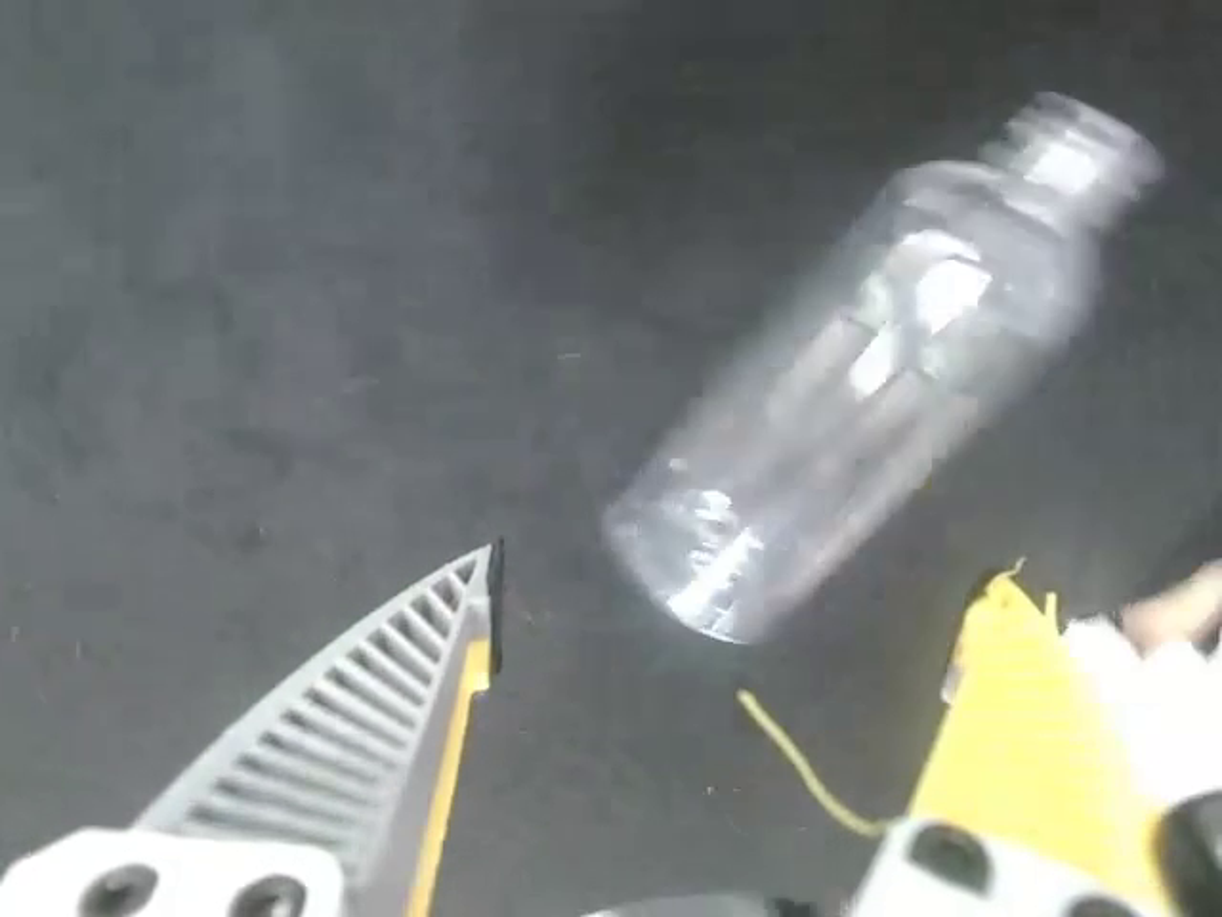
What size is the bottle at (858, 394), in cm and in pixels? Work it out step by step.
True size: about 13.5 cm
Edge pixels: (666, 608), (1109, 117)
Size in pixels = sqrt((1109 - 666)^2 + (608 - 117)^2) = 661 px
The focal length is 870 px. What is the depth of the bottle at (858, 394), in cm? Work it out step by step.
Depth = focal length * true size / size in pixels = 870 * 13.5 / 661 = 17.8 cm
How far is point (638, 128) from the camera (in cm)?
15.6
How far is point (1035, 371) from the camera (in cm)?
18.7
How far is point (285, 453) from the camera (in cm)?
18.0
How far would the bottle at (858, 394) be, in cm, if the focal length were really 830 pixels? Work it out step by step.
Depth = focal length * true size / size in pixels = 830 * 13.5 / 661 = 17.0 cm
